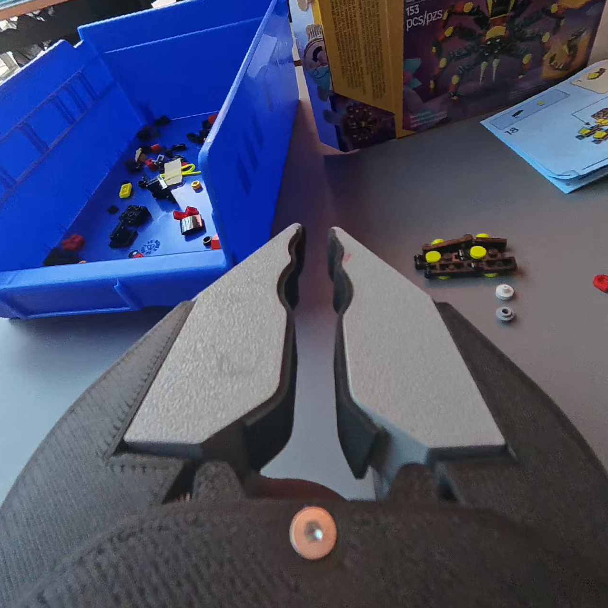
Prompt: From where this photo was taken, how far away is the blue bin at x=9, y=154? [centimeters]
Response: approx. 28.5 cm

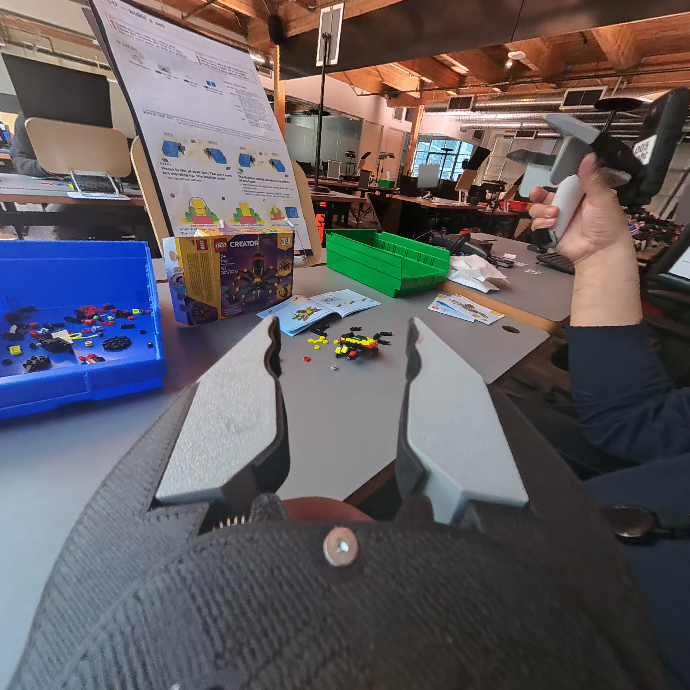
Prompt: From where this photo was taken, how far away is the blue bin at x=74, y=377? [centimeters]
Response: approx. 27.1 cm

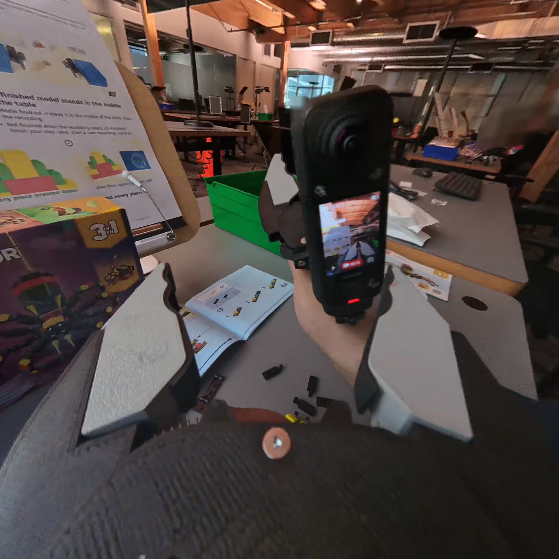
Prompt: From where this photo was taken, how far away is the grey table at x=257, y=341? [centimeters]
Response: approx. 27.5 cm

